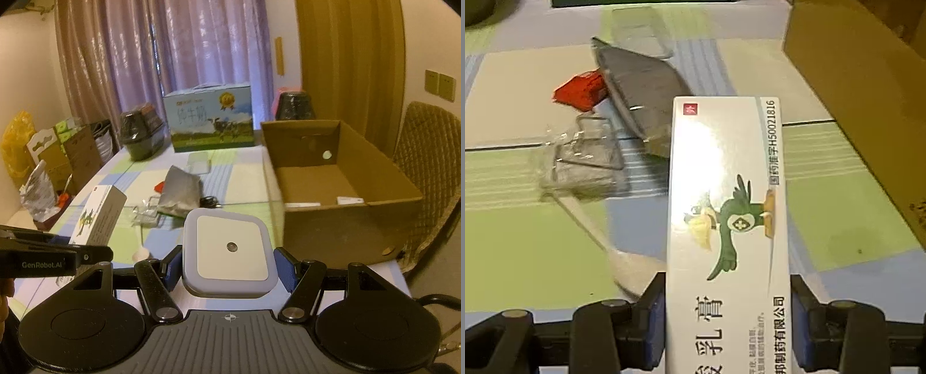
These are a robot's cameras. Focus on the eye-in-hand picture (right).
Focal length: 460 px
The straight-line distance between the small red packet at (581, 89) and the long white medicine box at (728, 213) is 330mm.
Of the silver bag at (643, 91) and the surface at (823, 354), the one nearer the lens is the surface at (823, 354).
The depth at the long white medicine box at (728, 213) is 141mm.
The 3D distance between the surface at (750, 168) and the silver bag at (643, 91) comes to 255mm.
Looking at the small red packet at (581, 89) and the white spoon at (624, 259), the camera sits closer to the white spoon.
